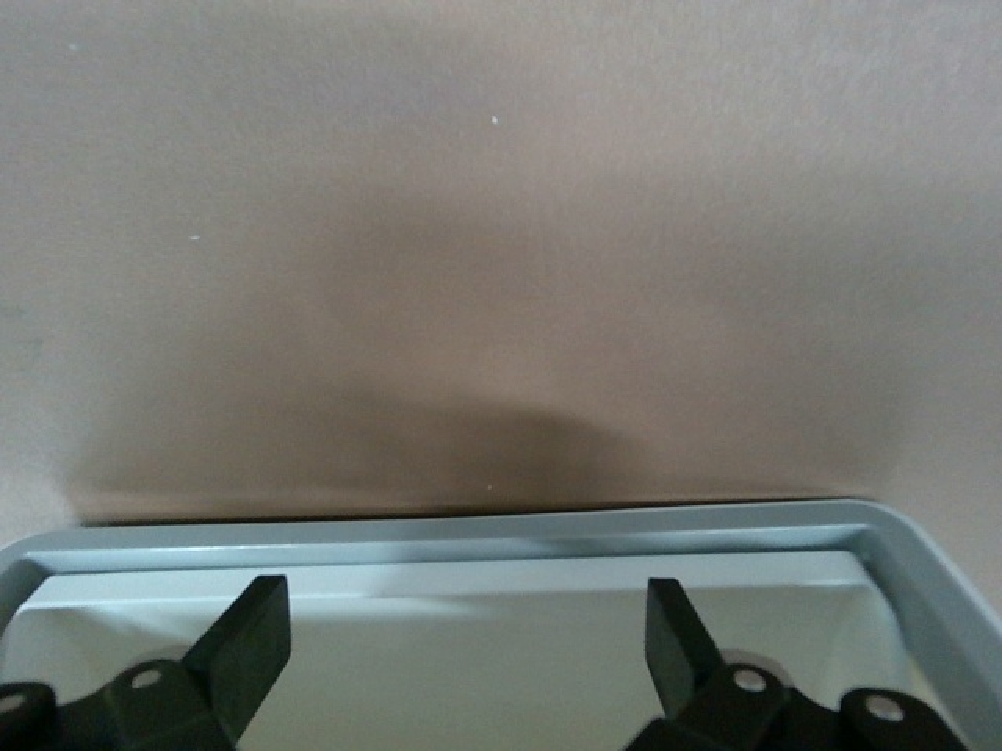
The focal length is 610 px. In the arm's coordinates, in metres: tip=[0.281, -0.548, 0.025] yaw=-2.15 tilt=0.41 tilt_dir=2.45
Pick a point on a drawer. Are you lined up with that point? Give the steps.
Drawer: at (470, 532)
Going straight down, the gripper lands at: (473, 567)
Offset right in the image ≈ -0.002 m
Offset up in the image ≈ 0.005 m
Image right, in the arm's axes = (cos(yaw), sin(yaw)) = (cos(-2.15), sin(-2.15)) = (-0.547, -0.837)
Image up, in the arm's axes = (-sin(yaw), cos(yaw)) = (0.837, -0.547)
Move = offset right × image right + offset up × image up = -0.002 × (-0.547, -0.837) + 0.005 × (0.837, -0.547) = (0.005, -0.001) m
Goal = tip + move = (0.281, -0.548) + (0.005, -0.001) = (0.286, -0.549) m
Length of the move = √(0.005² + (-0.001)²) = 0.005 m
Lined up (within 0.02 m)? 0.005 < 0.02, so yes
